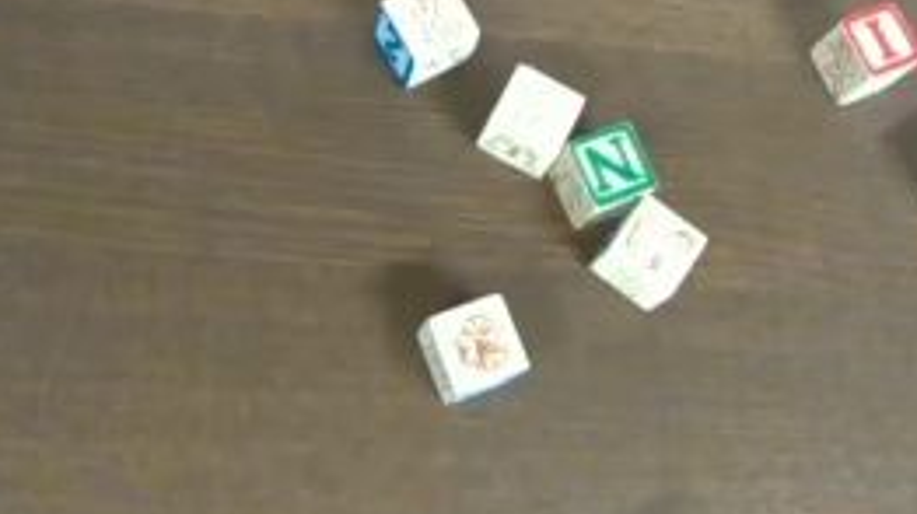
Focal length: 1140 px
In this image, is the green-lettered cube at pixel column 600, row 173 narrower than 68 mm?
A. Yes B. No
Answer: A
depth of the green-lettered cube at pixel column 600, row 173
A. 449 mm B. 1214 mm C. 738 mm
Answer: A
